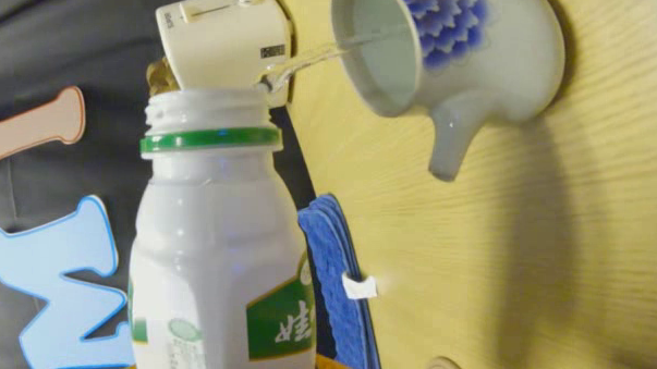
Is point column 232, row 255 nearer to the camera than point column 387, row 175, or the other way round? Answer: Point column 232, row 255
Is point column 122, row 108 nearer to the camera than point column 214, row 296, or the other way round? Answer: Point column 214, row 296
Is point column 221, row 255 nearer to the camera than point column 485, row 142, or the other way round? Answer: Point column 221, row 255
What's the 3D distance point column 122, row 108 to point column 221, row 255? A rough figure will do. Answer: 59 cm
